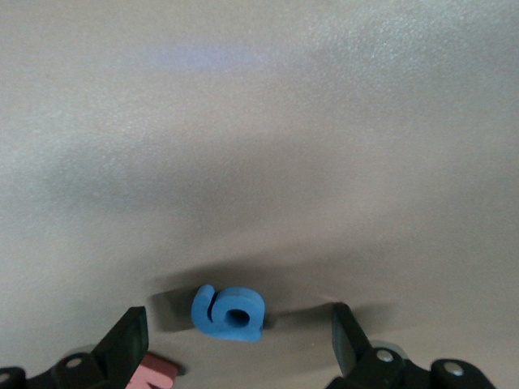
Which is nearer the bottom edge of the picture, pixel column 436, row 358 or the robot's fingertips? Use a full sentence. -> Pixel column 436, row 358 is closer to the bottom edge than the robot's fingertips.
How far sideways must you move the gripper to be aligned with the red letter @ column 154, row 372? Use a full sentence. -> Taken left-right from the claw, the red letter @ column 154, row 372 is located 4.2 cm to the left.
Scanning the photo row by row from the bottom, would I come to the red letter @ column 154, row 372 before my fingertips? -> Yes.
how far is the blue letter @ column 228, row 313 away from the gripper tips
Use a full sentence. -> Measured at the fingertips, my distance to the blue letter @ column 228, row 313 is 2.0 cm.
